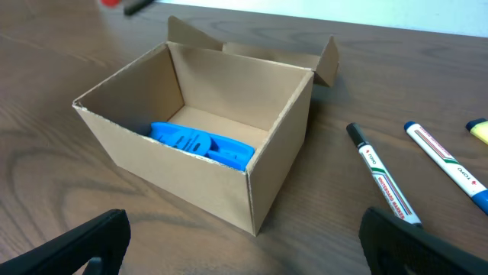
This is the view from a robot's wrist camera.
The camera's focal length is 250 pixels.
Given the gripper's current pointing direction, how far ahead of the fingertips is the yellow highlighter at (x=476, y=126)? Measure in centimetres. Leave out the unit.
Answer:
19.1
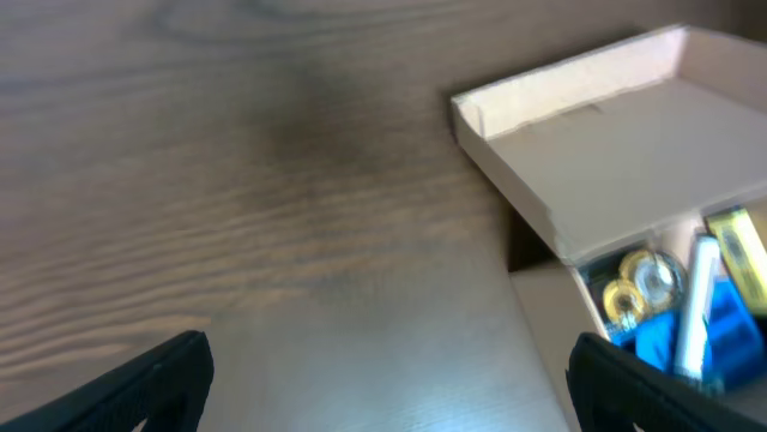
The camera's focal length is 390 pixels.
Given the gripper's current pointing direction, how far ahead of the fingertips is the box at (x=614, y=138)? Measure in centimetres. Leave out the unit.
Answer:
19.4
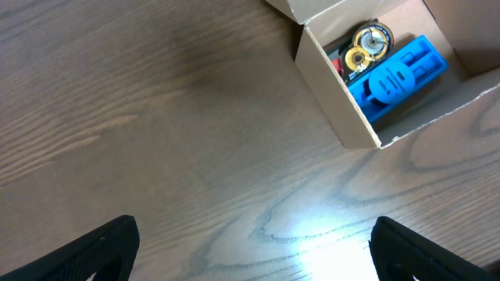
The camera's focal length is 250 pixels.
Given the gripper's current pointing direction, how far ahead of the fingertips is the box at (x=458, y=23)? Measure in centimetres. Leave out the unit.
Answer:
25.9
